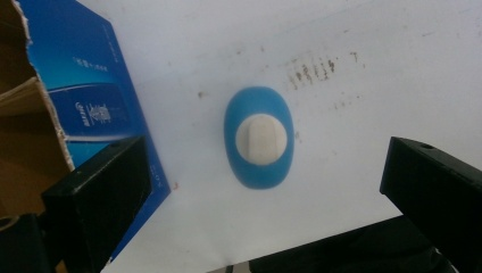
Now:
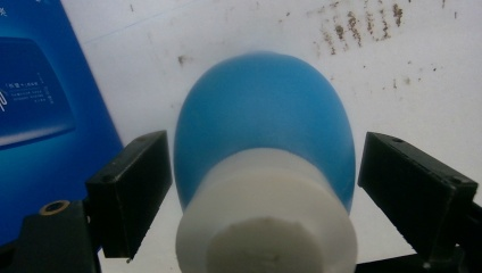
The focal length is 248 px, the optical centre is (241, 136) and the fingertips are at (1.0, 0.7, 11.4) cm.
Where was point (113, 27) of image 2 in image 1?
[156, 75]
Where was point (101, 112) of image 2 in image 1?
[145, 129]
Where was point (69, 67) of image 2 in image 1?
[130, 100]
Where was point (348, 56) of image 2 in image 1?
[305, 90]
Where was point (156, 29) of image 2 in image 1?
[184, 75]
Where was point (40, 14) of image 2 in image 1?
[118, 69]
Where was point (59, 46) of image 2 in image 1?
[125, 87]
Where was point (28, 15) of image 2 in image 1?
[113, 70]
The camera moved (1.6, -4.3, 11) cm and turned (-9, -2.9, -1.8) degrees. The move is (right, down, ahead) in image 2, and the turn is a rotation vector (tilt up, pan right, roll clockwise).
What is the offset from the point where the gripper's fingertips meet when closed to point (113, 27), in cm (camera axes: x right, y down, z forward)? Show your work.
In image 1: (156, 75)
Lens distortion: small
Corrected for the turn = (156, 75) rotated by (9, 2.9, 1.8) degrees = (168, 30)
Parallax in x = 168 - 113 = 55 px
Pixels from centre = 168 - 241 = -73 px
Depth = (focal length * move right - pixels from centre * move ahead) / parallax = (248 * 1.6 - (-73) * 11) / 55 = (396.8 - (-803)) / 55 = 1199.8 / 55 = 21.8 cm
Right of the camera ≈ -11.4 cm
Down from the camera ≈ -9.7 cm
From the fingertips = (right, down, depth) - fingertips = (-11.4, -9.7, 21.8) - (1.0, 0.7, 11.4) = (-12.4, -10.4, 10.4) cm
Is that point where the fingertips would close? no
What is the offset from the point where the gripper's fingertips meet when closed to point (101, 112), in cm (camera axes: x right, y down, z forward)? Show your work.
In image 1: (145, 129)
Lens distortion: small
Corrected for the turn = (145, 129) rotated by (9, 2.9, 1.8) degrees = (159, 87)
Parallax in x = 159 - 101 = 58 px
Pixels from centre = 159 - 241 = -82 px
Depth = (focal length * move right - pixels from centre * move ahead) / parallax = (248 * 1.6 - (-82) * 11) / 58 = (396.8 - (-902)) / 58 = 1298.8 / 58 = 22.4 cm
Right of the camera = (x - centre x) * depth / focal length = (101 - 241) * 22.4 / 248 = -12.6 cm
Down from the camera = (y - centre y) * depth / focal length = (112 - 136) * 22.4 / 248 = -2.2 cm
From the fingertips = (right, down, depth) - fingertips = (-12.6, -2.2, 22.4) - (1.0, 0.7, 11.4) = (-13.6, -2.9, 11.0) cm
Is that point where the fingertips would close? no
